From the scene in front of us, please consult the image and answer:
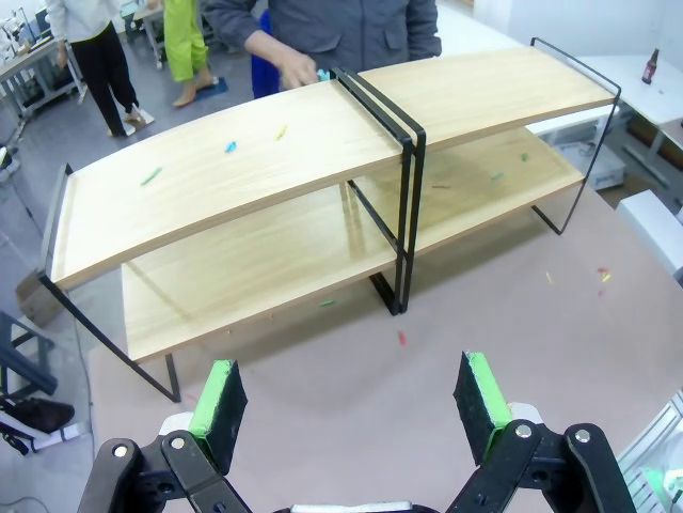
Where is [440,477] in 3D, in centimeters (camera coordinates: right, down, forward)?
(14.4, 31.2, 49.2)

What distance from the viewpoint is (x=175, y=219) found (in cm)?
35.5

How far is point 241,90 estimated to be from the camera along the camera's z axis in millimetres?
2668

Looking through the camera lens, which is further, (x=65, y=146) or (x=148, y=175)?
(x=65, y=146)

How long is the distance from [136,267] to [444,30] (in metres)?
1.504

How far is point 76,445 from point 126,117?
2.239m

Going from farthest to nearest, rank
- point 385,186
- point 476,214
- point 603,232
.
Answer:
point 603,232
point 385,186
point 476,214

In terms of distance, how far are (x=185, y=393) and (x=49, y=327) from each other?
153.2cm

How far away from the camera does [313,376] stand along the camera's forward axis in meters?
0.602

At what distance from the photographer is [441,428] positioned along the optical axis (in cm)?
53.7

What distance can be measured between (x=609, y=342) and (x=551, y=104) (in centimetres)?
44.3

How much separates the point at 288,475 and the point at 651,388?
65.2cm

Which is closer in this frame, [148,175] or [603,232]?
[148,175]

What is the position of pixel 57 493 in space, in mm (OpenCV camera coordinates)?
(-1187, 964, 1086)

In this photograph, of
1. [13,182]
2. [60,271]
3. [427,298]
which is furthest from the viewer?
[13,182]

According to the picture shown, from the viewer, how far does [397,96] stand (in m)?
0.459

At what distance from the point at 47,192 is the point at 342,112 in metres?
2.924

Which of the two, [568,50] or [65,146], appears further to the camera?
[65,146]

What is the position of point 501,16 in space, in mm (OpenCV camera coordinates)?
(756, -1161, 1469)

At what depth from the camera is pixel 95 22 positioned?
1.564 metres

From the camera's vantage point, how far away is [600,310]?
627 mm

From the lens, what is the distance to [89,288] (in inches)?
62.99

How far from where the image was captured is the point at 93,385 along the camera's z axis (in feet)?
1.968
